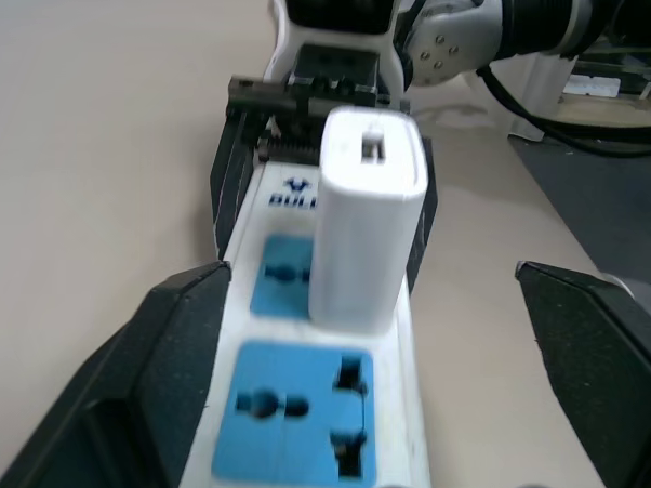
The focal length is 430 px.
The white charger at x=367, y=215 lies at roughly 0.094 m from the camera.
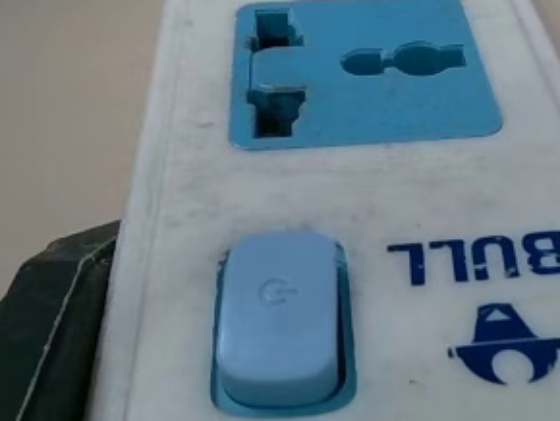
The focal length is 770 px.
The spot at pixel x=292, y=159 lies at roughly 0.086 m from the camera.
